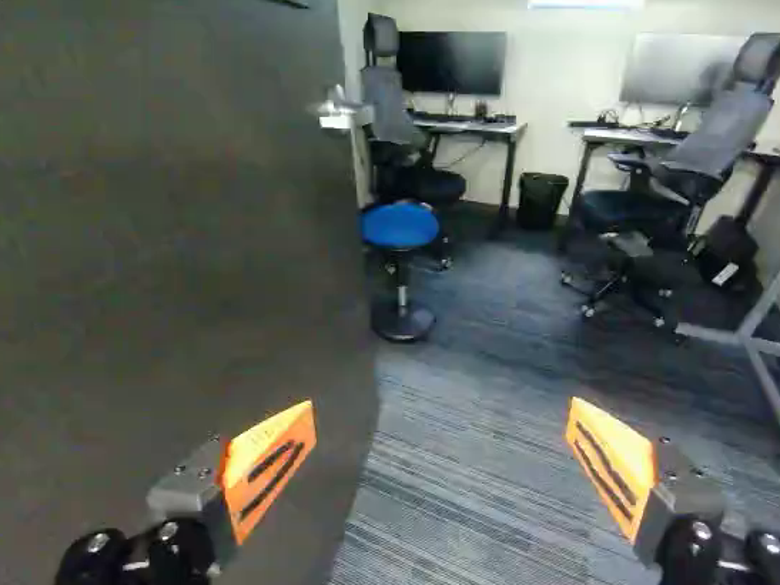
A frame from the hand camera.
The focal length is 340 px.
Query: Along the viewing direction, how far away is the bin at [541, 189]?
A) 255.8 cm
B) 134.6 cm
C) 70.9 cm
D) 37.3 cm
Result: A
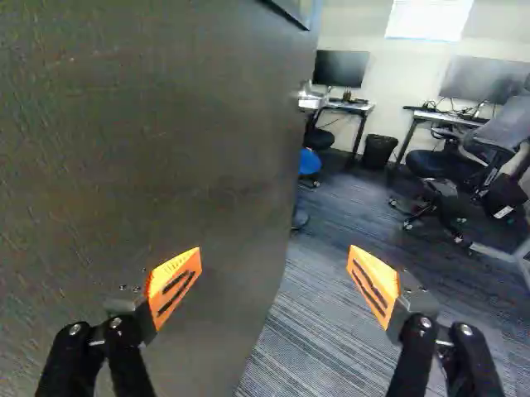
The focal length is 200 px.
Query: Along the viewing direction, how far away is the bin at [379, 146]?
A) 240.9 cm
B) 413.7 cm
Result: A
